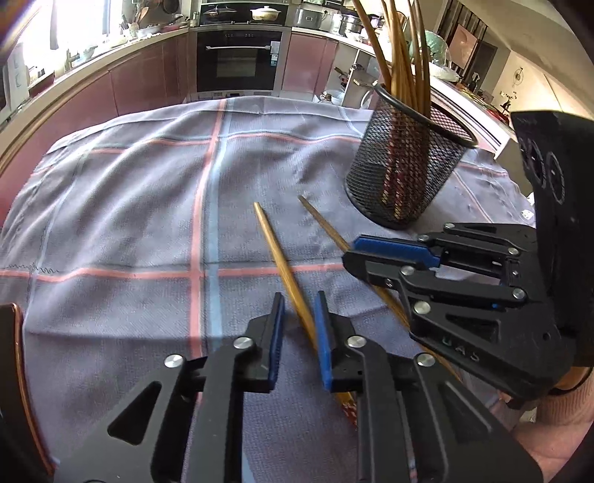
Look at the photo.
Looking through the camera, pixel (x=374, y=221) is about 184 millimetres away.
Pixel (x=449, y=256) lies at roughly 124 millimetres from the camera.
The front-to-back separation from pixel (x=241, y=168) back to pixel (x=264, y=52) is 1338 millimetres.
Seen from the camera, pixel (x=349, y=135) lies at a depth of 252 millimetres.
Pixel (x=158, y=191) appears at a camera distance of 157 millimetres.
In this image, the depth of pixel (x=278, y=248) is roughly 151 millimetres.
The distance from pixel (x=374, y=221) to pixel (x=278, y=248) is 86 millimetres.
